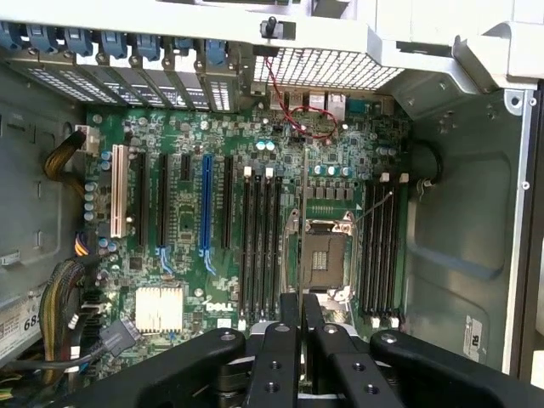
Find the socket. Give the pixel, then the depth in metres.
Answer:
[322, 255], 0.346 metres

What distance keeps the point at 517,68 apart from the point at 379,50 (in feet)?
0.267

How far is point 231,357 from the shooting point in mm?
97

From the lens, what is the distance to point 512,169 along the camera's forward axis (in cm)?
21.5

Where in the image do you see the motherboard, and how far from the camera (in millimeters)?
(187,212), 331 millimeters

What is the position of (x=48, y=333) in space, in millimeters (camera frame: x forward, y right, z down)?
(246, -166, 94)

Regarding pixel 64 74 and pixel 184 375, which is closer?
pixel 184 375

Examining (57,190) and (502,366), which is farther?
(57,190)

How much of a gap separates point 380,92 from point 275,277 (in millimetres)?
204

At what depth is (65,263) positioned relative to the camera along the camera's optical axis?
0.819 ft

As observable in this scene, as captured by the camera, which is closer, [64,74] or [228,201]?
[64,74]

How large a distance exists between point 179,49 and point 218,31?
50mm

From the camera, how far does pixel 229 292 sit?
0.339 meters

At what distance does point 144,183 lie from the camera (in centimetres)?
32.3

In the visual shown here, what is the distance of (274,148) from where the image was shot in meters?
0.336

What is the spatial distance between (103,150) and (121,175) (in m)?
0.033

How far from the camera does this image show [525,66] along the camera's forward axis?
19.5cm

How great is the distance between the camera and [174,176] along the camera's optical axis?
0.328 m

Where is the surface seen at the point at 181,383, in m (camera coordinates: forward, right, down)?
(0.086, -0.023, 0.046)
